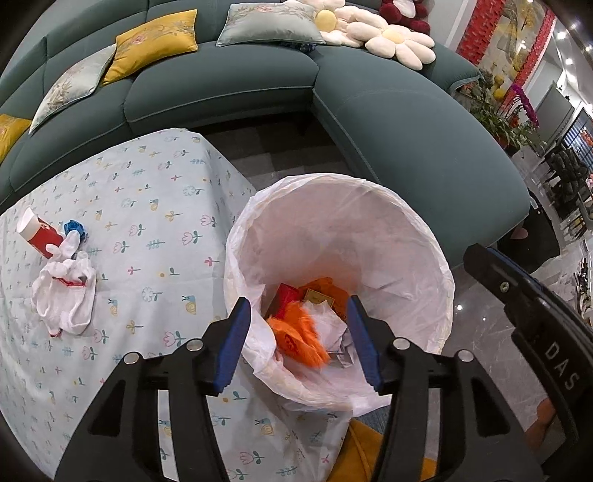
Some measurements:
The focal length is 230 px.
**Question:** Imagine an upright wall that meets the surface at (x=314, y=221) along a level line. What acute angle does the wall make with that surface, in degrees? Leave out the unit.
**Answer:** 5

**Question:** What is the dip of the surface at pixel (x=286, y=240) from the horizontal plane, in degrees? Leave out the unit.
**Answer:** 81

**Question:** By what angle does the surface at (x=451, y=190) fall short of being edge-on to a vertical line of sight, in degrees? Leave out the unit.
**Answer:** 79

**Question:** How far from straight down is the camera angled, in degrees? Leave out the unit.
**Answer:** 29

